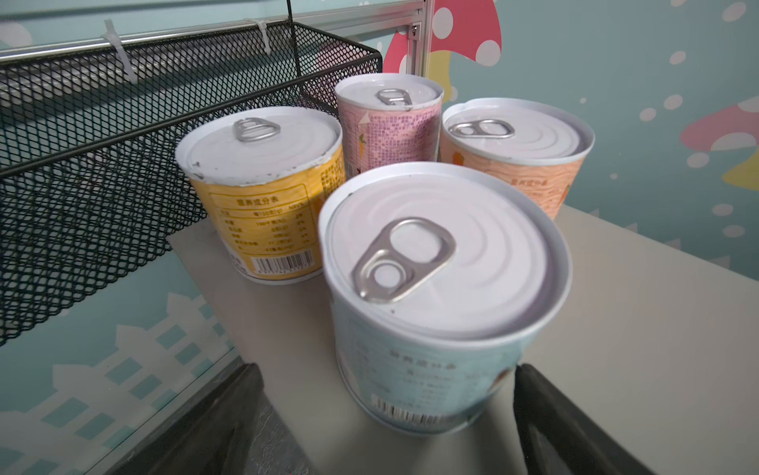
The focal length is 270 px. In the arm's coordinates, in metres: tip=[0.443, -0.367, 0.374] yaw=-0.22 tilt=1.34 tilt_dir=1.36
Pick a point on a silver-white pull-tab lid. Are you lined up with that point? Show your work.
Silver-white pull-tab lid: at (412, 272)
Spot straight below the gripper: (382, 382)
Error right in the picture ~ 0.009 m
Error up in the picture ~ 0.007 m
Picture right, in the arm's axes = (cos(yaw), sin(yaw)) = (cos(-0.22), sin(-0.22)) = (0.976, -0.218)
Picture up, in the arm's axes = (-sin(yaw), cos(yaw)) = (0.218, 0.976)
Move = error right * picture right + error up * picture up = 0.009 * (0.976, -0.218) + 0.007 * (0.218, 0.976) = (0.010, 0.005) m
Goal = tip + move = (0.443, -0.367) + (0.010, 0.005) = (0.453, -0.362) m
Length of the move = sqrt(0.010**2 + 0.005**2) = 0.011 m
Lined up (within 0.02 m)? 0.011 < 0.02, so yes
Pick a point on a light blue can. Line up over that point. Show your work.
Light blue can: at (449, 263)
Spot straight below the gripper: (382, 382)
Error right in the picture ~ 0.019 m
Error up in the picture ~ 0.010 m
Picture right, in the arm's axes = (cos(yaw), sin(yaw)) = (cos(-0.22), sin(-0.22)) = (0.976, -0.218)
Picture up, in the arm's axes = (-sin(yaw), cos(yaw)) = (0.218, 0.976)
Move = error right * picture right + error up * picture up = 0.019 * (0.976, -0.218) + 0.010 * (0.218, 0.976) = (0.021, 0.006) m
Goal = tip + move = (0.443, -0.367) + (0.021, 0.006) = (0.464, -0.361) m
Length of the move = sqrt(0.021**2 + 0.006**2) = 0.022 m
Lined up already (within 0.02 m)? 0.022 >= 0.02, so no
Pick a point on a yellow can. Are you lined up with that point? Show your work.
Yellow can: at (262, 164)
Spot straight below the gripper: (382, 382)
Error right in the picture ~ -0.050 m
Error up in the picture ~ 0.064 m
Picture right, in the arm's axes = (cos(yaw), sin(yaw)) = (cos(-0.22), sin(-0.22)) = (0.976, -0.218)
Picture up, in the arm's axes = (-sin(yaw), cos(yaw)) = (0.218, 0.976)
Move = error right * picture right + error up * picture up = -0.050 * (0.976, -0.218) + 0.064 * (0.218, 0.976) = (-0.035, 0.073) m
Goal = tip + move = (0.443, -0.367) + (-0.035, 0.073) = (0.408, -0.294) m
Length of the move = sqrt((-0.035)**2 + 0.073**2) = 0.081 m
Lined up (within 0.02 m)? 0.081 >= 0.02, so no
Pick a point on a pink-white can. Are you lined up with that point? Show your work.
Pink-white can: at (388, 106)
Spot straight below the gripper: (382, 382)
Error right in the picture ~ 0.005 m
Error up in the picture ~ 0.124 m
Picture right, in the arm's axes = (cos(yaw), sin(yaw)) = (cos(-0.22), sin(-0.22)) = (0.976, -0.218)
Picture up, in the arm's axes = (-sin(yaw), cos(yaw)) = (0.218, 0.976)
Move = error right * picture right + error up * picture up = 0.005 * (0.976, -0.218) + 0.124 * (0.218, 0.976) = (0.032, 0.120) m
Goal = tip + move = (0.443, -0.367) + (0.032, 0.120) = (0.475, -0.247) m
Length of the move = sqrt(0.032**2 + 0.120**2) = 0.124 m
Lined up (within 0.02 m)? 0.124 >= 0.02, so no
